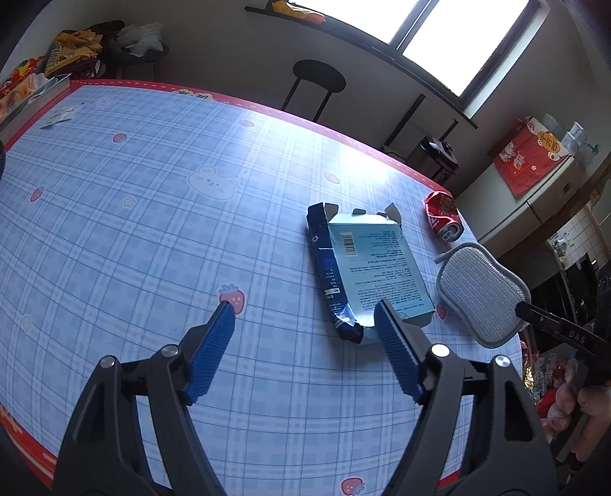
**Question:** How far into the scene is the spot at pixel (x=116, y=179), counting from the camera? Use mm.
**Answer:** 212

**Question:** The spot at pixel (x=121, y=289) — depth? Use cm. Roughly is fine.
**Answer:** 16

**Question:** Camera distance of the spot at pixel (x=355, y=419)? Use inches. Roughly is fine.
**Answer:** 7

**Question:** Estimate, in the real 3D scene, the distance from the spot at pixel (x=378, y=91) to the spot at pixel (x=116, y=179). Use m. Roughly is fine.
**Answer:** 1.28

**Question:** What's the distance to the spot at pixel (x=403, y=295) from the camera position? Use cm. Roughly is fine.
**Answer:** 25

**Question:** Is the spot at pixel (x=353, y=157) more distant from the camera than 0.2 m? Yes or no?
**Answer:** yes

